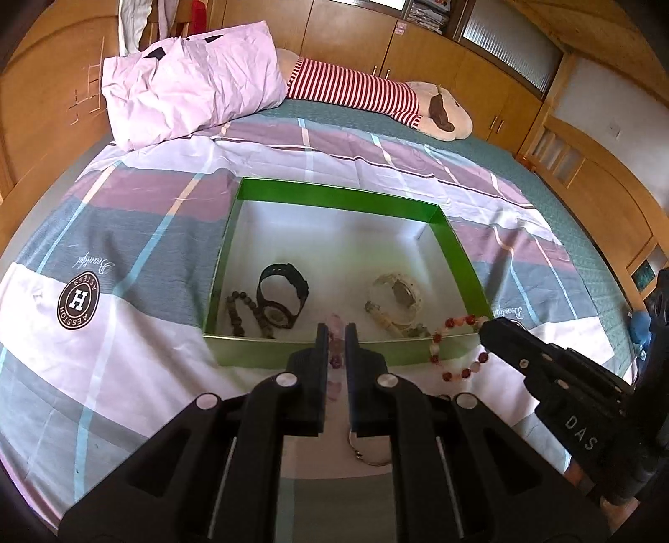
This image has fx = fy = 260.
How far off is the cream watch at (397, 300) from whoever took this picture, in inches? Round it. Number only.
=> 12
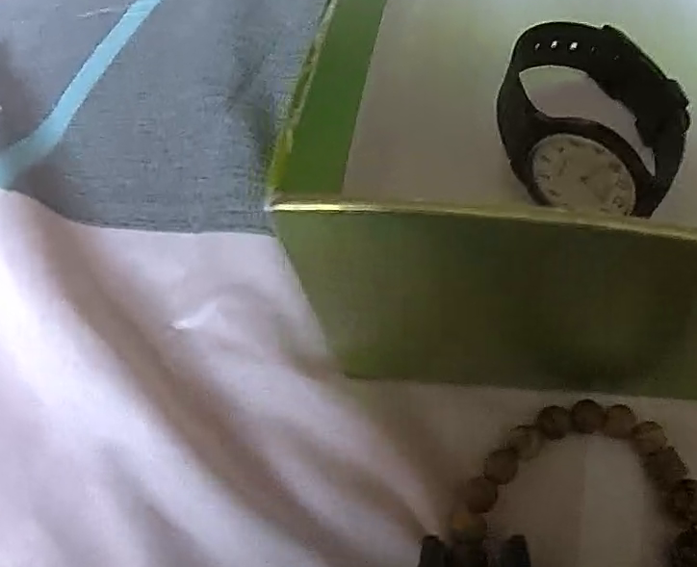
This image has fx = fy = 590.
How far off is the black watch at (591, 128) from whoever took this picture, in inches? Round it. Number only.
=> 5
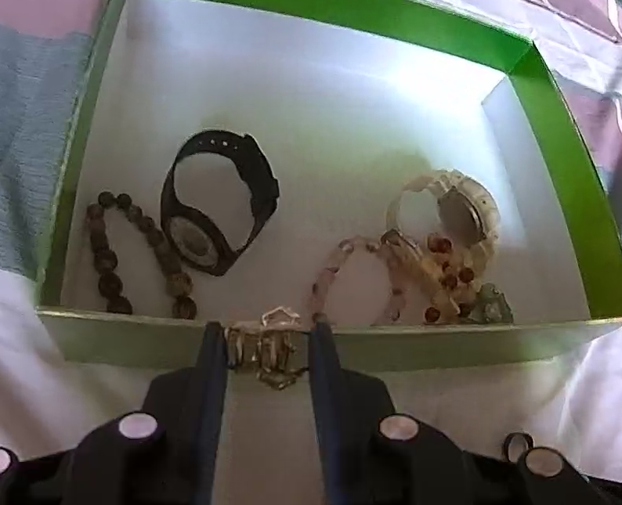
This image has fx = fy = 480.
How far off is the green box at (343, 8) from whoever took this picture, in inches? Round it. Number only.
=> 10
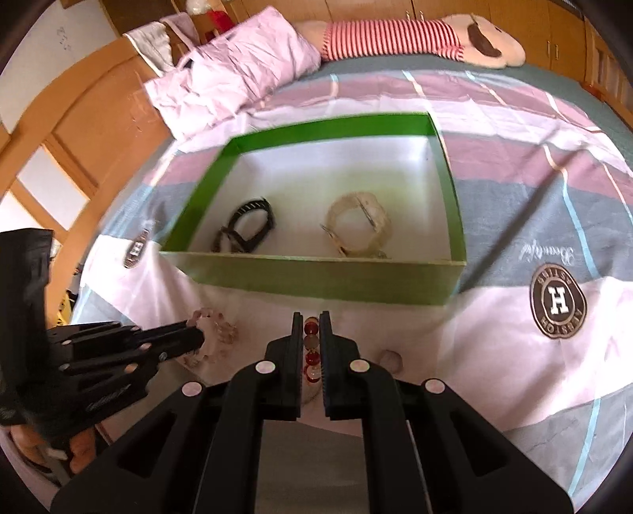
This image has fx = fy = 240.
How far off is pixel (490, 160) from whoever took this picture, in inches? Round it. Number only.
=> 10
